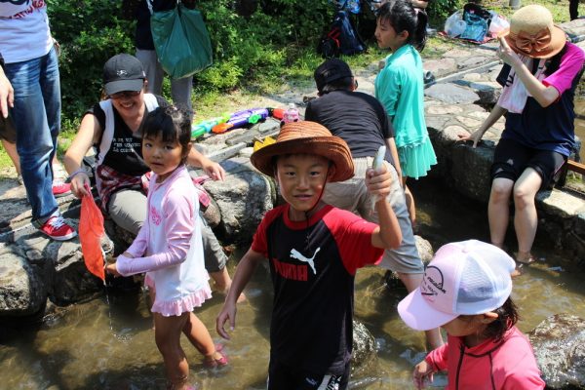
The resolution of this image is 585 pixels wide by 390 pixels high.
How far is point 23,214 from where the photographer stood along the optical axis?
168 inches

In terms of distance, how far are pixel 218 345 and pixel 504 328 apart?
2141 mm

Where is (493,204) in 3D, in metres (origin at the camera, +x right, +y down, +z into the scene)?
(1.45, 0.07, 4.32)

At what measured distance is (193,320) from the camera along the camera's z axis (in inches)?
130

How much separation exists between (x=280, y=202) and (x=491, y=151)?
5.98ft

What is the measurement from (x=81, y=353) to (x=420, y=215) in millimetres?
2986

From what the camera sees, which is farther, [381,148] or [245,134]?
[245,134]

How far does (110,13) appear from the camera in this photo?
6.15m

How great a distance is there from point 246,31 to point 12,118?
4324 millimetres

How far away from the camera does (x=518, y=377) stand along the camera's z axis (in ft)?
6.34

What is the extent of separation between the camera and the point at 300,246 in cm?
237

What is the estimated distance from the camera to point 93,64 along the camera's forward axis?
5.93m

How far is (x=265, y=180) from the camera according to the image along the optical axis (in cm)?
472

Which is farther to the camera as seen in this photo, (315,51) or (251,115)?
(315,51)

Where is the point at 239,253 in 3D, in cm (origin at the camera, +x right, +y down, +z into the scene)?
(-42, 46, 468)

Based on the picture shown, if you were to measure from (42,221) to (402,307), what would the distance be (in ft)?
8.88

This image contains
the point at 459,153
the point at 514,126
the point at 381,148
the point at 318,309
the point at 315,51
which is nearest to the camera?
the point at 381,148

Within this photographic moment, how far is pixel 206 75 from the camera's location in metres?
6.52

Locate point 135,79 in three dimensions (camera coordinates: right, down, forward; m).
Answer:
(-0.90, -0.66, 3.43)

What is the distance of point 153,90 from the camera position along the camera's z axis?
17.5 ft

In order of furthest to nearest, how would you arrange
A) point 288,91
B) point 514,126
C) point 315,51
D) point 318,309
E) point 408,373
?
point 315,51 → point 288,91 → point 514,126 → point 408,373 → point 318,309

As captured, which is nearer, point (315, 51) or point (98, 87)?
point (98, 87)

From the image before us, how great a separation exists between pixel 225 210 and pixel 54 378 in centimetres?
168
